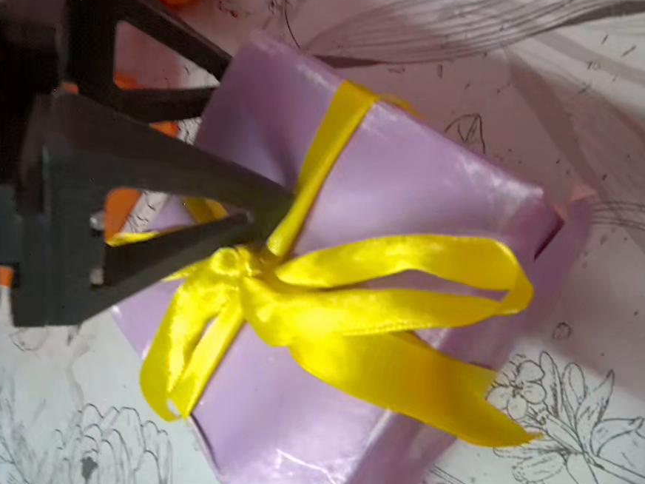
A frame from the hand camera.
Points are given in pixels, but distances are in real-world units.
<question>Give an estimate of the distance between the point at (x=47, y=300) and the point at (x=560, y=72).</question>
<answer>21.1 cm</answer>
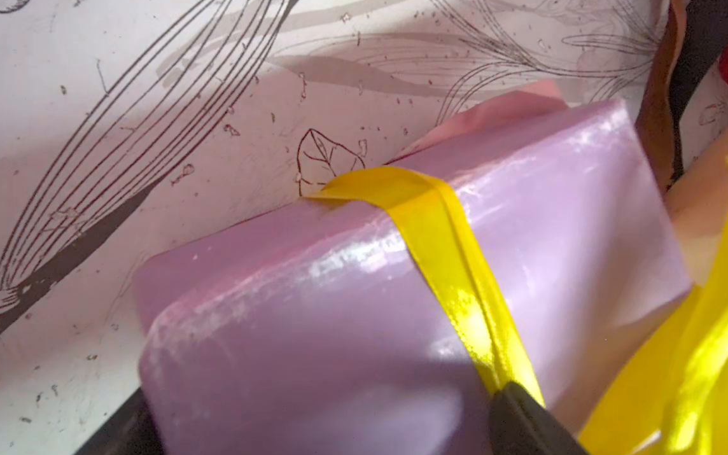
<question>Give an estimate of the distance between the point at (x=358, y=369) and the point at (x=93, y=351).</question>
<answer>10.4 cm</answer>
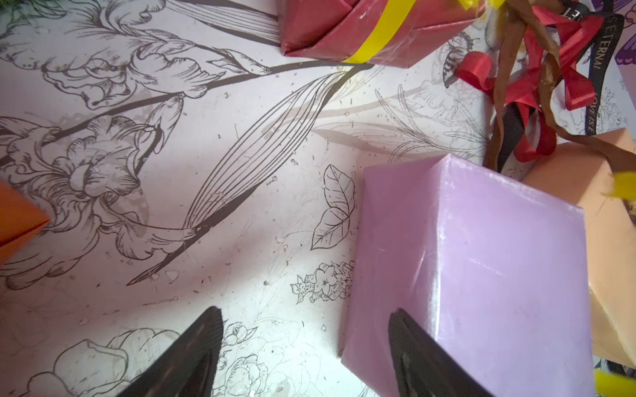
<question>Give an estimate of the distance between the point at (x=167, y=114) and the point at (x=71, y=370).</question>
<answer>15.0 cm</answer>
